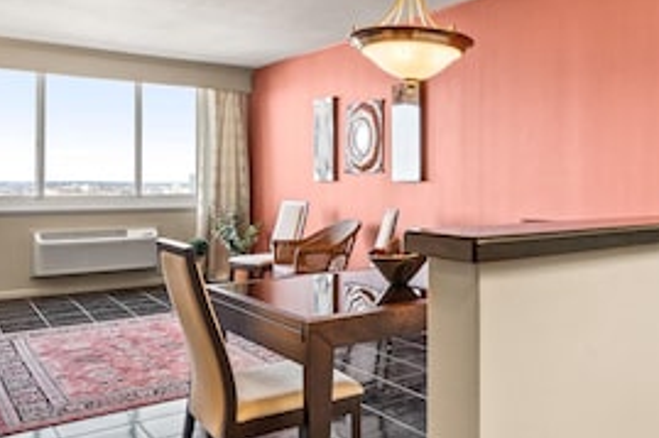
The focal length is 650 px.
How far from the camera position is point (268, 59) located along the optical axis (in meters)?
6.89

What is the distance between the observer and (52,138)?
700 centimetres

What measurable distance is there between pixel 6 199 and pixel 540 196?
5.08 meters

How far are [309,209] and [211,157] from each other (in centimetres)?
149

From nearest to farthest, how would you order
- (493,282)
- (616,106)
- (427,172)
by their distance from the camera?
1. (493,282)
2. (616,106)
3. (427,172)

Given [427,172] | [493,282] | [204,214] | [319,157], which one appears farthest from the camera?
[204,214]

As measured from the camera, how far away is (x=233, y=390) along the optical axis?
6.39 ft

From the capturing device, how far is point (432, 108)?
185 inches

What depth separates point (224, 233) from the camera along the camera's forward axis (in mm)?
7219

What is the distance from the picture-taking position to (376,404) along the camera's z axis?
319cm

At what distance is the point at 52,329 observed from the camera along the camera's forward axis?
532 cm

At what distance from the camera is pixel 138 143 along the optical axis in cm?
731

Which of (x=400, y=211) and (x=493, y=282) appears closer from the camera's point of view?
(x=493, y=282)

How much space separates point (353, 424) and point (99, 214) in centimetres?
545

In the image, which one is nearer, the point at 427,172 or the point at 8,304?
the point at 427,172

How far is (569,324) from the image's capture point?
3.06ft

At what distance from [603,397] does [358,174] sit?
15.7 ft

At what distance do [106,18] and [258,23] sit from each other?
1084 millimetres

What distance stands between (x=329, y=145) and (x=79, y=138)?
2515 millimetres

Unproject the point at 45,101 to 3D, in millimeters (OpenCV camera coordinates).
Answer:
(-2490, -1111, 6949)

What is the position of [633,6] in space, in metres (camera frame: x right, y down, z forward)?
(1.56, -1.11, 3.07)

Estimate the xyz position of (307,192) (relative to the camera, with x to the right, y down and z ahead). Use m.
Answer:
(-0.14, -0.27, 6.61)

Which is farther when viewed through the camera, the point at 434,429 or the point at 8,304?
the point at 8,304
